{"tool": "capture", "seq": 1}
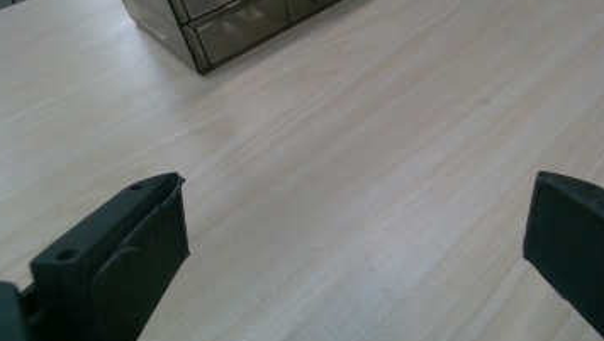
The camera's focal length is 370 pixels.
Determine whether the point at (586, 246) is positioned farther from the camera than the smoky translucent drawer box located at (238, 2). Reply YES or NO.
NO.
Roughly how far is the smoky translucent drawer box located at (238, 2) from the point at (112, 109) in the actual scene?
About 11.0 cm.
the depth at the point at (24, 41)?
About 33.2 cm.
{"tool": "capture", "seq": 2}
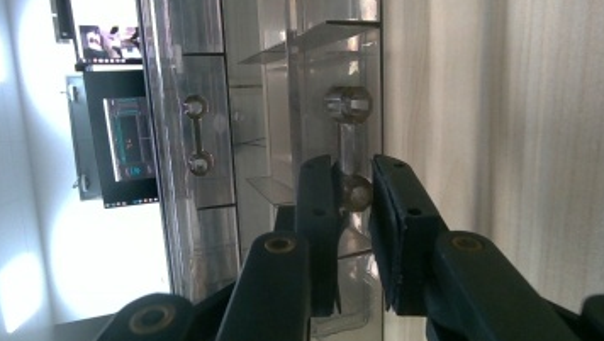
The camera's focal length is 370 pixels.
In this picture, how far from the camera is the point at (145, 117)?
About 160.7 cm.
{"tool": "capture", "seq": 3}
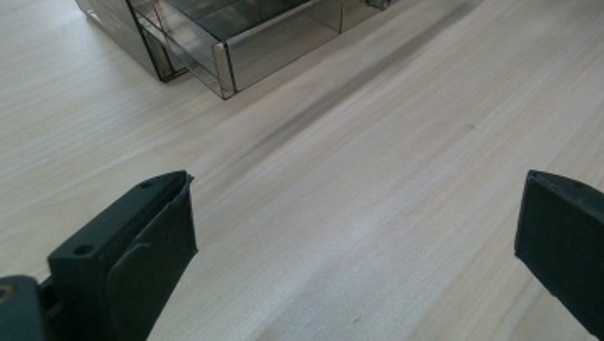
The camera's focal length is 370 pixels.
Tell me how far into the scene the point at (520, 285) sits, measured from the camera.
About 14.0 cm.
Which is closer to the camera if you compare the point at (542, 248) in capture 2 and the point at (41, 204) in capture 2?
The point at (542, 248) in capture 2.
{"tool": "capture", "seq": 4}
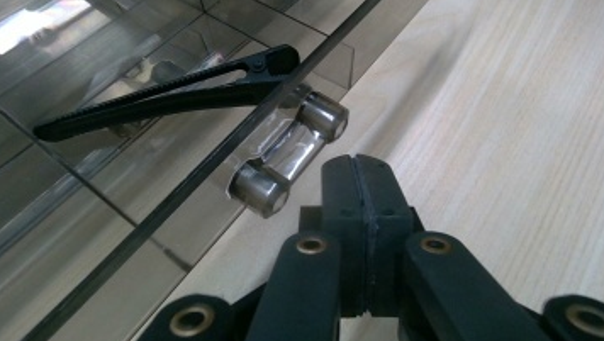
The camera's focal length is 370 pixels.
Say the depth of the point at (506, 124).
About 14.2 cm.
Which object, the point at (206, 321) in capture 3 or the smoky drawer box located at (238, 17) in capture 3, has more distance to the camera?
The smoky drawer box located at (238, 17) in capture 3.
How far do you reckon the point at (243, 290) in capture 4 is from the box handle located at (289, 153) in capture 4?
About 5.7 cm.
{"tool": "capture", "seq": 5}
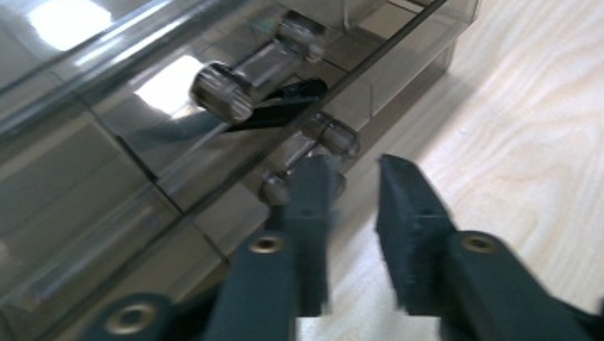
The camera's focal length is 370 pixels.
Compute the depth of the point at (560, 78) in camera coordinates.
About 18.5 cm.
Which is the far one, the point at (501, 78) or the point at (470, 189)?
The point at (501, 78).
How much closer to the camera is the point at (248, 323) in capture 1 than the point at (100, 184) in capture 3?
4.0 cm.
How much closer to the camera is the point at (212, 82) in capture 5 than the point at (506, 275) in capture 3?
6.2 cm.
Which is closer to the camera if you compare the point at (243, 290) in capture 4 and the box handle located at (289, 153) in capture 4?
The box handle located at (289, 153) in capture 4.
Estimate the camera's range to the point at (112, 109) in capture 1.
About 24.6 cm.
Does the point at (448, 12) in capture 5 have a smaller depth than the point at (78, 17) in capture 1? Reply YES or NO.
YES.
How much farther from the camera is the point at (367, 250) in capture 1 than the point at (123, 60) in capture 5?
8.5 cm.
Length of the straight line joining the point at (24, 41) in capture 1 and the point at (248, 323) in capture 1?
About 34.2 cm.
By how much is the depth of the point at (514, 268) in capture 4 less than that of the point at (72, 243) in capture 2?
333.1 cm.
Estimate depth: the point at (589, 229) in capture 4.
About 11.7 cm.
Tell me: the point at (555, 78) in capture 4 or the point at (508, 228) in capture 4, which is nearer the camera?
The point at (508, 228) in capture 4.
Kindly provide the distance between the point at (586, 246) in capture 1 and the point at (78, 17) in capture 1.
About 41.7 cm.
